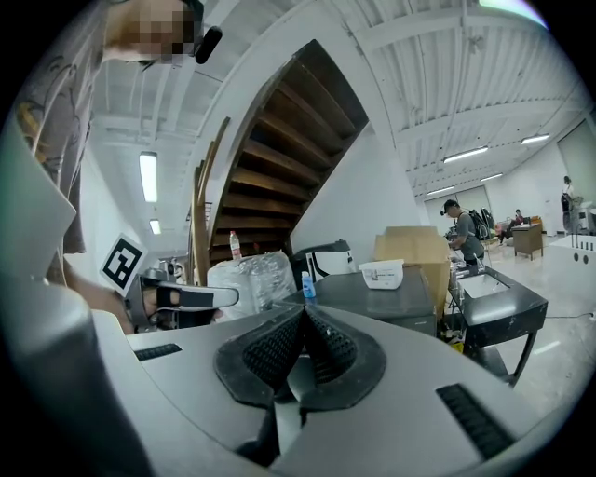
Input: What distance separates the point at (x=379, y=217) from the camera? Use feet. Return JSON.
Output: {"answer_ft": 5.2}
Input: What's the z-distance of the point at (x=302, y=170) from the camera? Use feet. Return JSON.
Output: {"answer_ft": 5.1}
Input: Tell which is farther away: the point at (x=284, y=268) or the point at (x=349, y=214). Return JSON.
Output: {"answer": "point at (x=349, y=214)"}
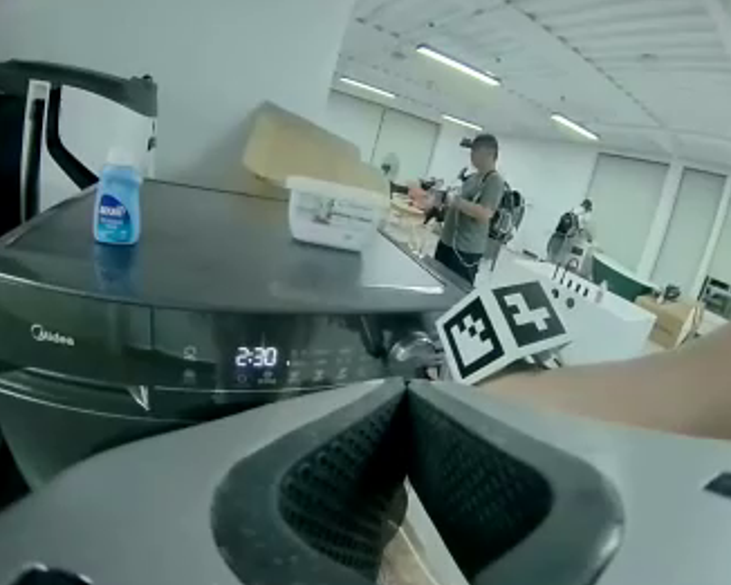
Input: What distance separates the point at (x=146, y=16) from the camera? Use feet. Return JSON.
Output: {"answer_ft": 3.3}
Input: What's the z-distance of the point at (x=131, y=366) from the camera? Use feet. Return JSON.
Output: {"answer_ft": 1.0}
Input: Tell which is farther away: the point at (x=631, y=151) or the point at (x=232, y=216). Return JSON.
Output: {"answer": "point at (x=631, y=151)"}
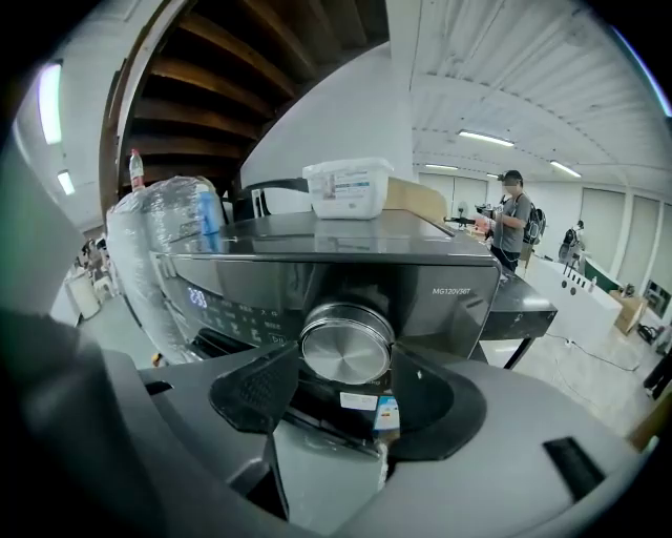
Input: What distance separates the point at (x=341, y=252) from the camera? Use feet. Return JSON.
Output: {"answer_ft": 0.3}
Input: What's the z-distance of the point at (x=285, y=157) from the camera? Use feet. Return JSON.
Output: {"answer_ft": 4.3}
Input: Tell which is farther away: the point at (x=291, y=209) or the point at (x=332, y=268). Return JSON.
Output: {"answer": "point at (x=291, y=209)"}
